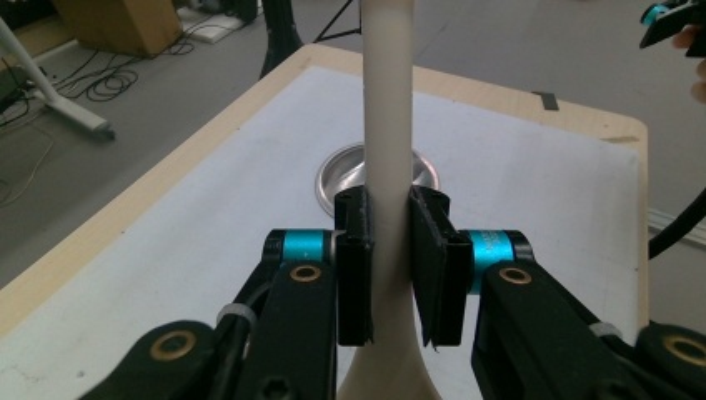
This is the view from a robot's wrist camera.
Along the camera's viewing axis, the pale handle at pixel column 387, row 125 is 0.09 metres out.
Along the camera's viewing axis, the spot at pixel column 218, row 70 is 1.84 metres out.
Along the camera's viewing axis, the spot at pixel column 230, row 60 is 1.90 metres out.
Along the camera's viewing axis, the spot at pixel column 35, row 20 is 1.92 metres out.
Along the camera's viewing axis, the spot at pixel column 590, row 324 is 0.06 metres out.
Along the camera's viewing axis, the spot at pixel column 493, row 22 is 2.19 metres out.
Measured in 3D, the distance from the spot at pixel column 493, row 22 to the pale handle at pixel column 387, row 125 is 2.50 metres.
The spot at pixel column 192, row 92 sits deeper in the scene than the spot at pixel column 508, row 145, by 1.24 metres.
